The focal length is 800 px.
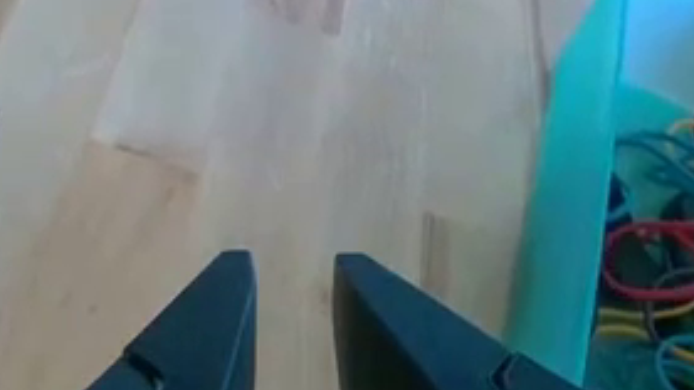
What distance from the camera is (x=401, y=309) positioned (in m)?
0.090

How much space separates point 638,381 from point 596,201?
7.2 centimetres

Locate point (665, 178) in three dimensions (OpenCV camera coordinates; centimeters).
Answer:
(13.5, -0.7, 36.8)

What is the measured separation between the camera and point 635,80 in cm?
40.9

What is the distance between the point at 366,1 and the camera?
14.81 inches

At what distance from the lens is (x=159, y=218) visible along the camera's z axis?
277mm

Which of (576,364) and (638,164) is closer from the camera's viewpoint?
(576,364)

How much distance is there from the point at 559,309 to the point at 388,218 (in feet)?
0.257

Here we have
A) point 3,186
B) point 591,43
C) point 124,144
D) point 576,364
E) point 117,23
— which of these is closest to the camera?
point 576,364

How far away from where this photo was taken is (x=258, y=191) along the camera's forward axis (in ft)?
0.977

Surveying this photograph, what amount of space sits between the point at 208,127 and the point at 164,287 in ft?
0.231

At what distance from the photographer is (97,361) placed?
242 millimetres

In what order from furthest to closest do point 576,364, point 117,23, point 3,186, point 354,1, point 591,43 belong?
1. point 354,1
2. point 591,43
3. point 117,23
4. point 3,186
5. point 576,364

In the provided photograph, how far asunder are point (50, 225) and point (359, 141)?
128 millimetres

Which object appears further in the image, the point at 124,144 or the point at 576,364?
the point at 124,144

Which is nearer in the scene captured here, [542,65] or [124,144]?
[124,144]

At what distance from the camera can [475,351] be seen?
0.262ft

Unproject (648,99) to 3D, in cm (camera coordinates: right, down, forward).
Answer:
(14.3, -4.6, 40.8)

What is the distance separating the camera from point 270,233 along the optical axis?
29.1cm

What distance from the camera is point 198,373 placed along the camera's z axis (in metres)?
0.071

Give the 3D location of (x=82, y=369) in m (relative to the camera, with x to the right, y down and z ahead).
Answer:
(-0.081, 0.053, 0.239)

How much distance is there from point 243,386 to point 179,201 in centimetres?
21.2

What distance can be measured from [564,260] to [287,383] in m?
0.098
